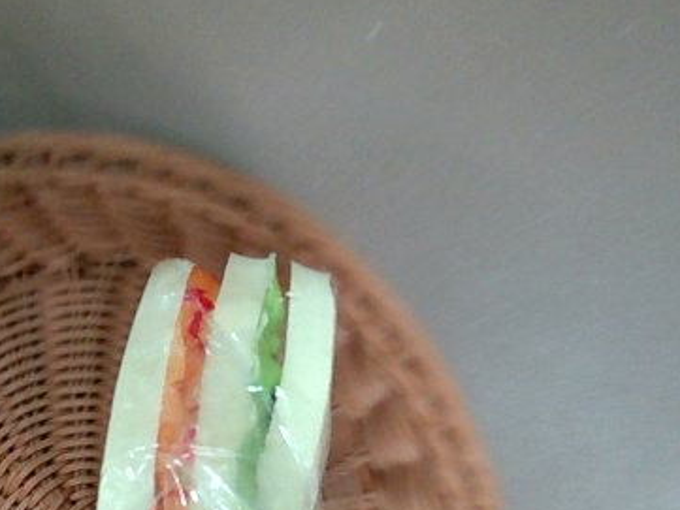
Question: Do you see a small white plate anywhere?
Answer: nope

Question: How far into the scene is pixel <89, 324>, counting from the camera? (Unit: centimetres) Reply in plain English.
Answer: The camera's distance to pixel <89, 324> comes out to 26.3 centimetres.

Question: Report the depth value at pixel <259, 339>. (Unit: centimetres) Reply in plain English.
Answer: Relative to the camera, pixel <259, 339> sits at a depth of 14.2 centimetres.

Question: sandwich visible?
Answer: yep

